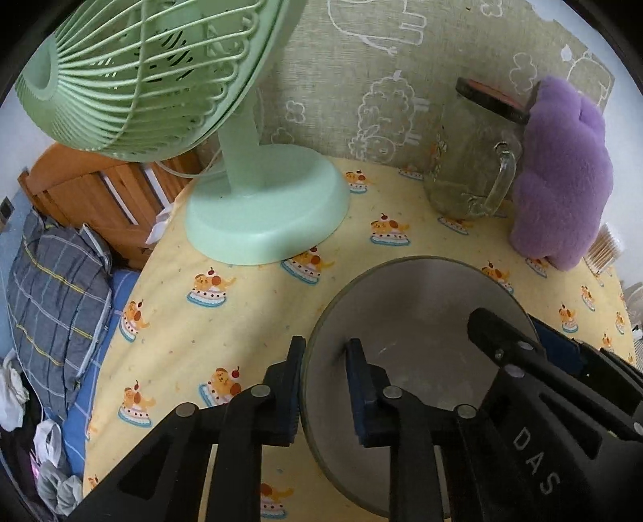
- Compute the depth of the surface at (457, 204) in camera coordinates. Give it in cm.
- 20.8 centimetres
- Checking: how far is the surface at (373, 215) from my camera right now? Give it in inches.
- 8.9 inches
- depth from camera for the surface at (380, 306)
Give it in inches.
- 4.8 inches
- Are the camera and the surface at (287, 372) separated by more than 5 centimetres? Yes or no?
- Yes
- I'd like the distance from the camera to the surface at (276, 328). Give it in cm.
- 17.0 centimetres
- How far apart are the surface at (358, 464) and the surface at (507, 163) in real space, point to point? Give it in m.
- 0.232 metres
